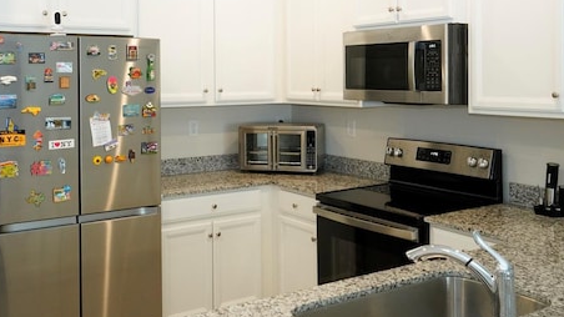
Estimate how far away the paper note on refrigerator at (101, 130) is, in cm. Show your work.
Edges: (98, 113), (103, 146)
Real span ≈ 17.0 cm
Apparent span = √((103 - 98)² + (146 - 113)²) = 33 px
Focal length ≈ 590 px
Distance from the camera = focal length × real span / apparent span = 590 × 17.0 / 33 = 303.9 cm
